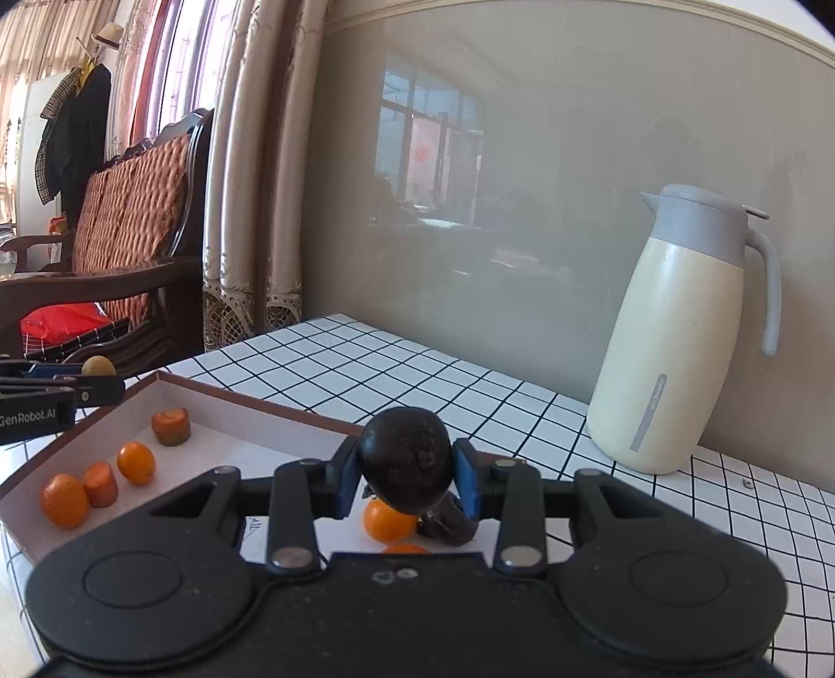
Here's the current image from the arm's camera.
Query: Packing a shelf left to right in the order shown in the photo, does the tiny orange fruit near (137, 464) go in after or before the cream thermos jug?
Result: before
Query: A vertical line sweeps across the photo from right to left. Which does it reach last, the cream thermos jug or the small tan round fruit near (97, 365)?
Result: the small tan round fruit
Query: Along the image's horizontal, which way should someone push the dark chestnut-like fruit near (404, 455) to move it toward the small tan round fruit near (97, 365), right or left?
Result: left
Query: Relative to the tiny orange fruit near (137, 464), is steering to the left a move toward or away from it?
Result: toward
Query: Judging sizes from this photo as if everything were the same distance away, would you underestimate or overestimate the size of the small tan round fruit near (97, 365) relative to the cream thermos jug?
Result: overestimate
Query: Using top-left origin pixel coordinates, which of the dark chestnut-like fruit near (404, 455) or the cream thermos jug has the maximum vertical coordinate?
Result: the dark chestnut-like fruit
